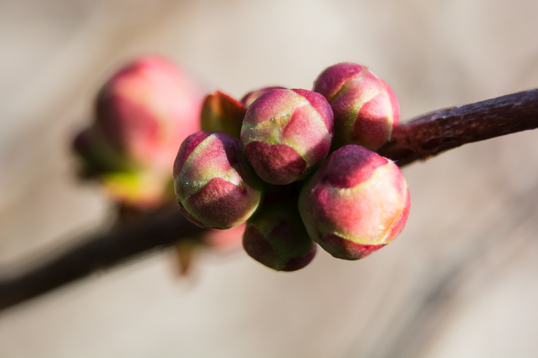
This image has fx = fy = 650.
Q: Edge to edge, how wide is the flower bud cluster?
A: 1.5 centimetres
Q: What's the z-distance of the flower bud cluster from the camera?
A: 4.4 centimetres
